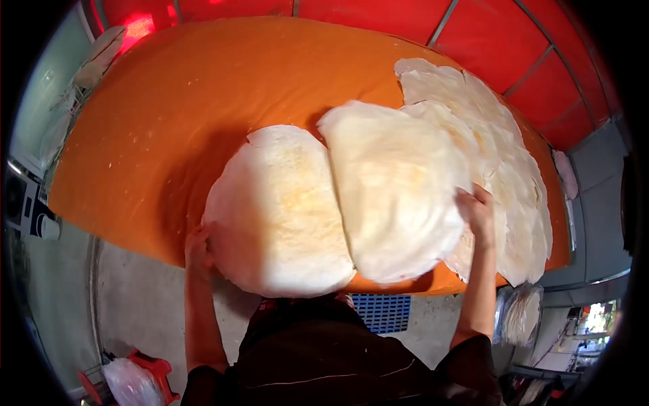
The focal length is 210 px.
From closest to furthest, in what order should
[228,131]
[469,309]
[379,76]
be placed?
[469,309], [228,131], [379,76]

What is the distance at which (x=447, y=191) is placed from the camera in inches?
14.39

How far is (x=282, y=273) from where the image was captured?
41.0cm

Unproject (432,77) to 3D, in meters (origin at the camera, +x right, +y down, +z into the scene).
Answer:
(0.515, -0.587, 0.723)

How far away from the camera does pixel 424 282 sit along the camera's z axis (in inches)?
18.87

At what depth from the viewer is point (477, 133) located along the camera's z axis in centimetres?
66.8

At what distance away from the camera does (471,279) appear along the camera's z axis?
1.009ft

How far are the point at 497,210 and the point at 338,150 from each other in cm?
67.7

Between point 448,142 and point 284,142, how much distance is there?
356mm

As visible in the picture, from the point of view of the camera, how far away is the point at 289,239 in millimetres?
417

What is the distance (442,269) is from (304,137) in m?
0.50

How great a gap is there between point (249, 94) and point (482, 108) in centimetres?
112.3

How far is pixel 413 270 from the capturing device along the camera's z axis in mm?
366

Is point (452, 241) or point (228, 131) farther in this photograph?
point (228, 131)

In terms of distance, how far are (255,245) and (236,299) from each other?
0.87m

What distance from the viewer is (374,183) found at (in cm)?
39.5

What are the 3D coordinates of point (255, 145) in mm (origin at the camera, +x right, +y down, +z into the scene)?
(-142, -127, 421)

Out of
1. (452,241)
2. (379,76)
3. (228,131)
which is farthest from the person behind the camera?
(379,76)

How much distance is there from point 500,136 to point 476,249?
2.939 ft

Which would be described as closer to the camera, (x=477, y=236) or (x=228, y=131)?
(x=477, y=236)

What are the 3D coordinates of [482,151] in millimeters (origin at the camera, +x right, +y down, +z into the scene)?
(663, -219, 642)

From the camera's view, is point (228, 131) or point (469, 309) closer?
point (469, 309)

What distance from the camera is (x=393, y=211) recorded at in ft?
1.26
